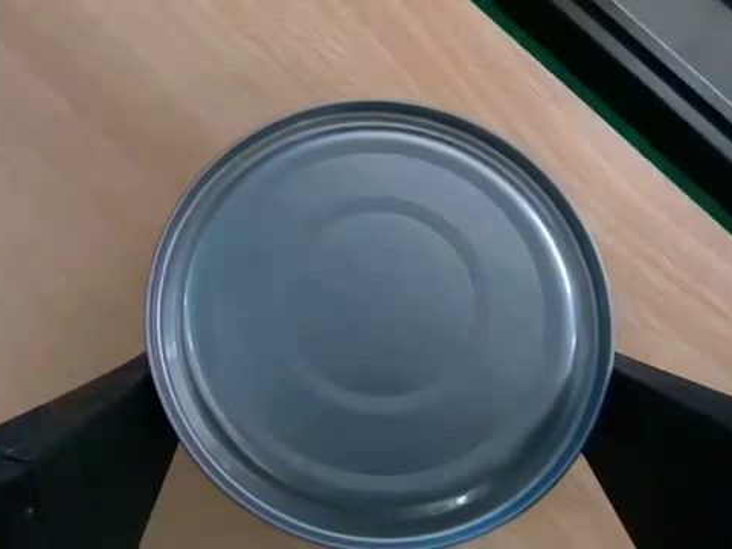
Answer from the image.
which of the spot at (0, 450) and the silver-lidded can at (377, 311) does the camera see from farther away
My answer is the silver-lidded can at (377, 311).
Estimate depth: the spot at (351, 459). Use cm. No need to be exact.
The depth is 8cm.
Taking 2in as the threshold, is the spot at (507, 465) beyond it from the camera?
Yes.
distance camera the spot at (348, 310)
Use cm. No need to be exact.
The camera is 9cm from the spot at (348, 310).
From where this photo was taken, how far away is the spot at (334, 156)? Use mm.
Somewhere near 96mm.
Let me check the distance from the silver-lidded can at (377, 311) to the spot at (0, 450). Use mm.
Estimated: 60mm.
